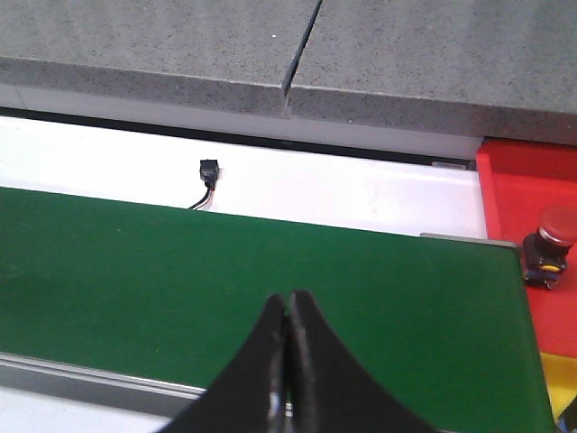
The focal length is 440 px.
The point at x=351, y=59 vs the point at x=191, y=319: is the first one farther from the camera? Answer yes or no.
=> yes
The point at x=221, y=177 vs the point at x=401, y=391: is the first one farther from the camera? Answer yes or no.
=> yes
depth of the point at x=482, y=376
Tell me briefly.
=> Its depth is about 0.29m.
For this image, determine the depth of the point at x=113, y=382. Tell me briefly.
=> The camera is 0.30m from the point at x=113, y=382.
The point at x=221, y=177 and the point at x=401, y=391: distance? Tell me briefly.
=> Somewhere around 0.32m.
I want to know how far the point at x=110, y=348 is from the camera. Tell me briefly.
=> Close to 0.31m.
